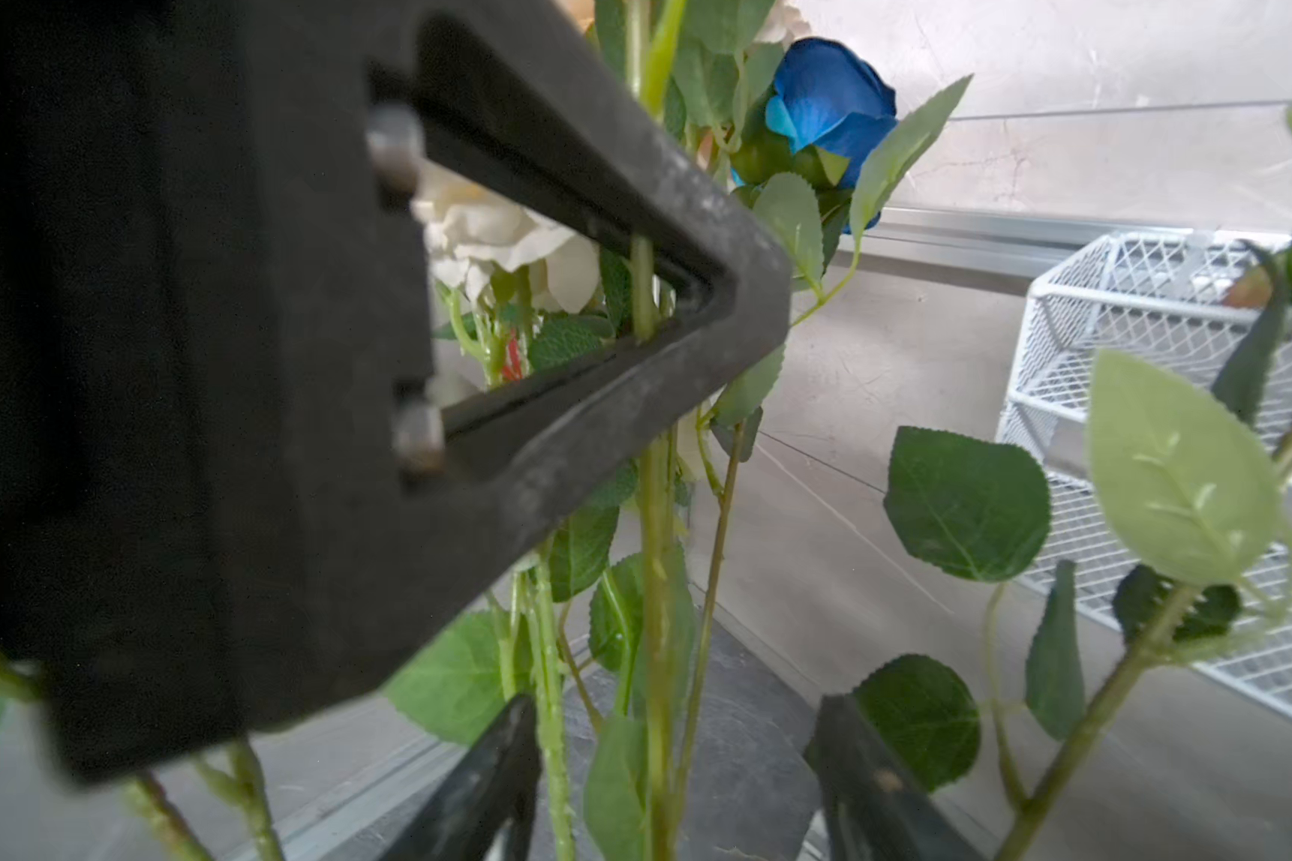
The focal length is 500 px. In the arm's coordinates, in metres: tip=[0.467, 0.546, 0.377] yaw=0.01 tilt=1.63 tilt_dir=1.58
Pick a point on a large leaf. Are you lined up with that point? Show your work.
Large leaf: pixel (969, 500)
Where the gripper would land if it went straight down: (688, 715)
Gap right in the image ≈ 0.075 m
Gap up in the image ≈ 0.050 m
Image right, in the arm's axes = (cos(yaw), sin(yaw)) = (cos(0.01), sin(0.01)) = (1.000, 0.010)
Image up, in the arm's axes = (-sin(yaw), cos(yaw)) = (-0.010, 1.000)
Move = gap right * image right + gap up * image up = 0.075 * (1.000, 0.010) + 0.050 * (-0.010, 1.000) = (0.074, 0.051) m
New position = tip + move = (0.467, 0.546) + (0.074, 0.051) = (0.541, 0.597) m
Length of the move = sqrt(0.074^2 + 0.051^2) = 0.090 m
Lined up (within 0.02 m)? 0.090 >= 0.02, so no
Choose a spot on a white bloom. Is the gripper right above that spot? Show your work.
White bloom: pixel (499, 241)
Where the gripper would land if it went straight down: (688, 715)
Gap right in the image ≈ -0.046 m
Gap up in the image ≈ 0.051 m
Image right, in the arm's axes = (cos(yaw), sin(yaw)) = (cos(0.01), sin(0.01)) = (1.000, 0.010)
Image up, in the arm's axes = (-sin(yaw), cos(yaw)) = (-0.010, 1.000)
Move = gap right * image right + gap up * image up = -0.046 * (1.000, 0.010) + 0.051 * (-0.010, 1.000) = (-0.047, 0.051) m
New position = tip + move = (0.467, 0.546) + (-0.047, 0.051) = (0.420, 0.597) m
Length of the move = sqrt((-0.047)^2 + 0.051^2) = 0.069 m
Lined up (within 0.02 m)? 0.069 >= 0.02, so no
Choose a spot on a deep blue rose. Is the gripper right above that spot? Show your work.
Deep blue rose: pixel (829, 106)
Where the gripper would land if it went straight down: (688, 715)
Gap right in the image ≈ 0.040 m
Gap up in the image ≈ 0.123 m
Image right, in the arm's axes = (cos(yaw), sin(yaw)) = (cos(0.01), sin(0.01)) = (1.000, 0.010)
Image up, in the arm's axes = (-sin(yaw), cos(yaw)) = (-0.010, 1.000)
Move = gap right * image right + gap up * image up = 0.040 * (1.000, 0.010) + 0.123 * (-0.010, 1.000) = (0.039, 0.123) m
New position = tip + move = (0.467, 0.546) + (0.039, 0.123) = (0.506, 0.669) m
Length of the move = sqrt(0.039^2 + 0.123^2) = 0.129 m
Lined up (within 0.02 m)? 0.129 >= 0.02, so no
